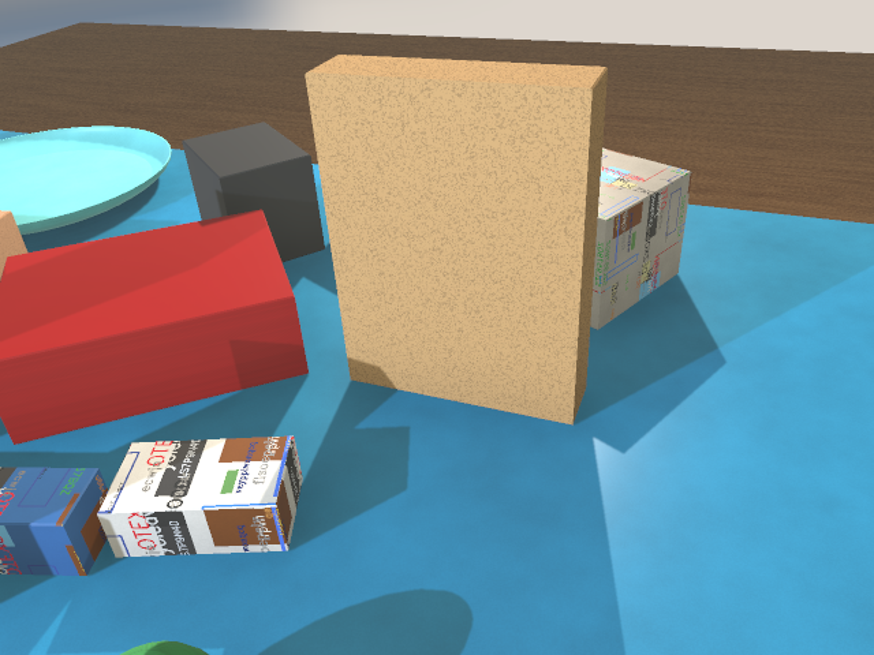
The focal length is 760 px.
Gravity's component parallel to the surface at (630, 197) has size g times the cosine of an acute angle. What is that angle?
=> 89 deg.
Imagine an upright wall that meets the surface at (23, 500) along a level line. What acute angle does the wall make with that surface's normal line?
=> 0 deg.
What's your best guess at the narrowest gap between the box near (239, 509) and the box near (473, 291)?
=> 78 millimetres.
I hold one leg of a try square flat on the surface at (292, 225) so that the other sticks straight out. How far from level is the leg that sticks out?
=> 0 deg.
